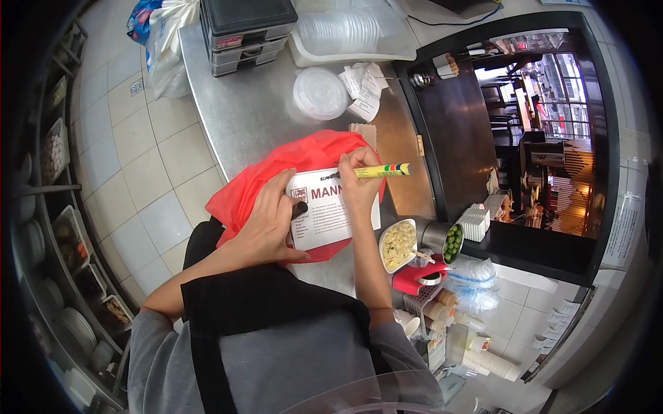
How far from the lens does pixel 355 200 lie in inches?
12.17

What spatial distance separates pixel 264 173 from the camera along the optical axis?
14.32 inches

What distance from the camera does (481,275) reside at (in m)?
0.63

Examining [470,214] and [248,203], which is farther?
[470,214]

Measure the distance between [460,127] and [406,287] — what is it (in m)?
0.71

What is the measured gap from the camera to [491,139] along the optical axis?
3.127ft

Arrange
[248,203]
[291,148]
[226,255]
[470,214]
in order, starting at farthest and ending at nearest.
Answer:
1. [470,214]
2. [291,148]
3. [248,203]
4. [226,255]

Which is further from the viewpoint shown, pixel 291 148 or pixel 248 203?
pixel 291 148

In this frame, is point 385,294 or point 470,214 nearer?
point 385,294

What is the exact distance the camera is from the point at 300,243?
13.30 inches

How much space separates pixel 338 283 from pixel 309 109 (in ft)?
1.54

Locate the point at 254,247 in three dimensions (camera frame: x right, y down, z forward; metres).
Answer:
(-0.116, 0.051, 0.274)

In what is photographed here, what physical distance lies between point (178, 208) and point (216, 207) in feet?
3.29

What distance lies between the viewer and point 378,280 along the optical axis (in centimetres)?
37.3

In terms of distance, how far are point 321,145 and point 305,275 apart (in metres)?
0.32

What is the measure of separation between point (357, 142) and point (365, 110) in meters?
0.18

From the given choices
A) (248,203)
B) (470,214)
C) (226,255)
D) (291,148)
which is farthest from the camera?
(470,214)

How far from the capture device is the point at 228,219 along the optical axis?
0.33 metres

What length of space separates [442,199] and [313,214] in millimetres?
597

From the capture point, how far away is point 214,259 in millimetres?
264

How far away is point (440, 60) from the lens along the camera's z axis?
0.60 meters

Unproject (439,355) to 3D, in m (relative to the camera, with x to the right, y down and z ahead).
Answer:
(0.608, 0.872, 0.948)

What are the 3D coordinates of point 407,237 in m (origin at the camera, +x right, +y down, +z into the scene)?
(0.205, 0.079, 0.608)
